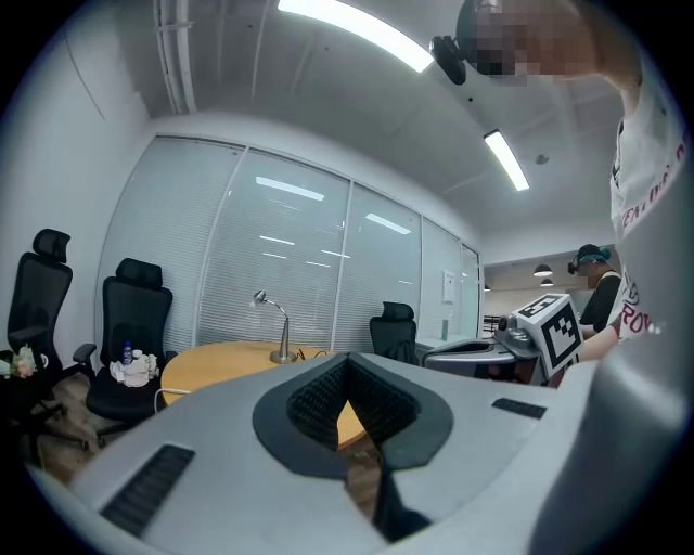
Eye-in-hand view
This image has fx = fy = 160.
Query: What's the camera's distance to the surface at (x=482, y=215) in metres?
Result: 2.93 metres
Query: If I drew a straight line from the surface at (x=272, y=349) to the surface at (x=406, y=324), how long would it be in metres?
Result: 1.15 metres
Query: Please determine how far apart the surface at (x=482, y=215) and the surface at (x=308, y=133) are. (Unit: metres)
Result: 3.78 metres
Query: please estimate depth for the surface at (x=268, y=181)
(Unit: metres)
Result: 1.26 metres
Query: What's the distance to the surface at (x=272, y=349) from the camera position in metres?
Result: 0.98 metres
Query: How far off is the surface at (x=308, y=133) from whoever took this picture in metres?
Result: 1.48 metres
